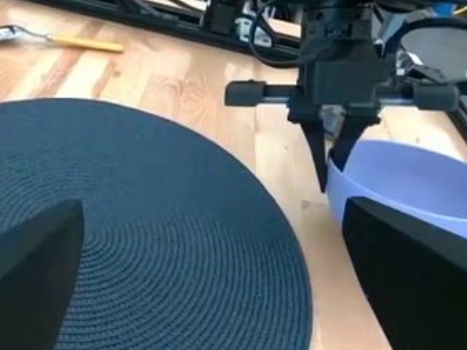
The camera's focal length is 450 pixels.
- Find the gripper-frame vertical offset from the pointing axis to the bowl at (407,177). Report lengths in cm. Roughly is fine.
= 13 down
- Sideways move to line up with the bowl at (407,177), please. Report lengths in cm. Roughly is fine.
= 22 right
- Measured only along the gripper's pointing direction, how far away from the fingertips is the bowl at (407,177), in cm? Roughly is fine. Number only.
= 29
